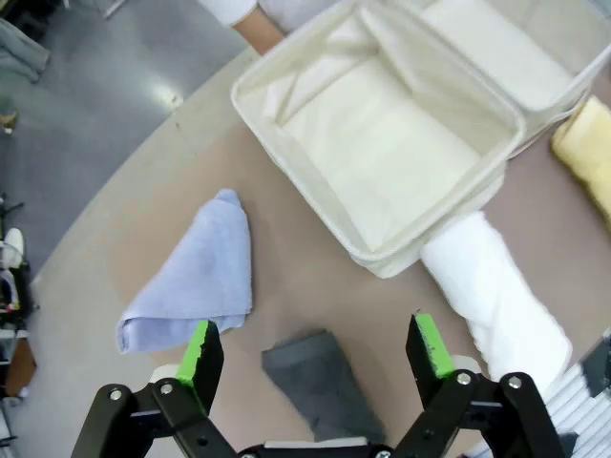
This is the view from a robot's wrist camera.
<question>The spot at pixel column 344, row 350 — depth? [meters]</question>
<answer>Approximately 0.432m.</answer>
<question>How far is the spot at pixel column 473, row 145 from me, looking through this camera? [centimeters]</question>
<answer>Approximately 39.9cm.</answer>
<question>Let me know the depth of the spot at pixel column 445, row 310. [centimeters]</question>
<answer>Approximately 40.2cm.</answer>
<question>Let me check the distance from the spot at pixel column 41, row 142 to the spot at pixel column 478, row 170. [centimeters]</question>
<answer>Approximately 308.6cm.</answer>
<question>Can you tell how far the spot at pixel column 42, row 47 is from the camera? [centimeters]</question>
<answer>Approximately 236.9cm.</answer>
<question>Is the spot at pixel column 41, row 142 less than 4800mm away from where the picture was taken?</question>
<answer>Yes.</answer>
